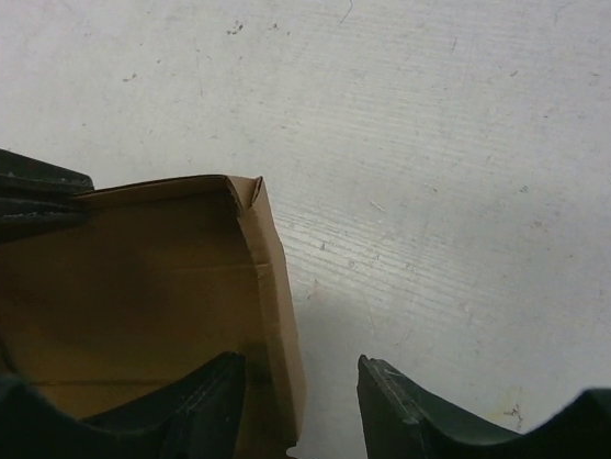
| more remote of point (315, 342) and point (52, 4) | point (52, 4) |
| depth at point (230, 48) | 258 mm |
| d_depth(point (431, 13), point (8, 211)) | 130 mm |
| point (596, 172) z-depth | 194 mm |
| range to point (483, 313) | 192 mm |
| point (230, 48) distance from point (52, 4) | 159 mm |
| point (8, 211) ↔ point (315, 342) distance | 140 mm |
